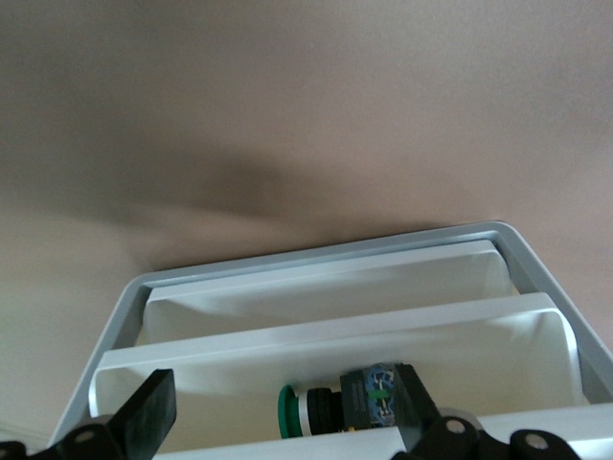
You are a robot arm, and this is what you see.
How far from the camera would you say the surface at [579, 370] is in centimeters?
Approximately 17.6 centimetres.
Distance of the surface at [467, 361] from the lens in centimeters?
Approximately 21.4 centimetres.
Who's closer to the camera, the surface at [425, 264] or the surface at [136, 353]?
The surface at [136, 353].
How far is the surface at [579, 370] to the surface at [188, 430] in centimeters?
Approximately 23.3 centimetres.
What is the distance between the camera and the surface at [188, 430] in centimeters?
Approximately 24.9 centimetres.
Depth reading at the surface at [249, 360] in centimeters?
Approximately 20.9 centimetres.
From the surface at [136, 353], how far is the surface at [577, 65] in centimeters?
Approximately 28.6 centimetres.
